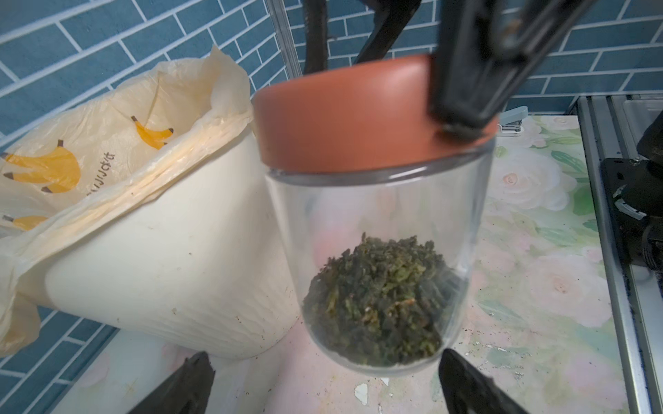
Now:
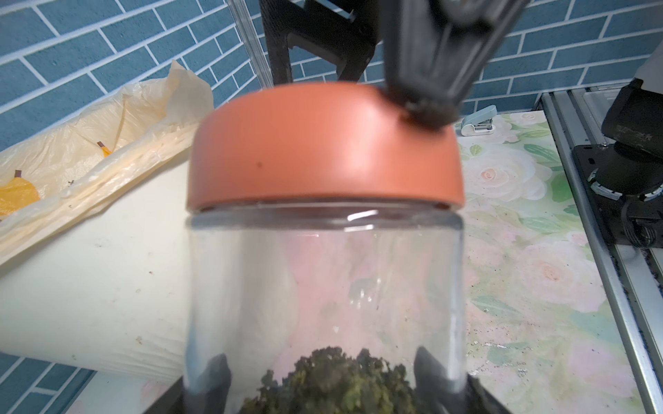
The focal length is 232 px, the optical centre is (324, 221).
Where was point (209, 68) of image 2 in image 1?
[235, 41]
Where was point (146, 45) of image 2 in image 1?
[175, 13]
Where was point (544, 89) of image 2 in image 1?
[581, 92]
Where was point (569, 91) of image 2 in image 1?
[608, 97]
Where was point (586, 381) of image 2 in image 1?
[580, 390]
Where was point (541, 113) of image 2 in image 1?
[574, 118]
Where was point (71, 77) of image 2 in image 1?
[103, 44]
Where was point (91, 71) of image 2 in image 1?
[122, 40]
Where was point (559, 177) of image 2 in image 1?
[584, 189]
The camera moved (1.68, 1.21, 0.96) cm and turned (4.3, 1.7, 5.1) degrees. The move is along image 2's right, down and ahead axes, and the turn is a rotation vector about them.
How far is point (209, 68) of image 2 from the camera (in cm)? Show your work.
In image 1: (235, 41)
Lens distortion: small, but non-square pixels can throw off triangulation
Depth by eye ~ 58.9 cm
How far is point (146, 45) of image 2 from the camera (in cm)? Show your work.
In image 1: (175, 13)
Lens distortion: small, but non-square pixels can throw off triangulation
Depth by eye ~ 46.3 cm
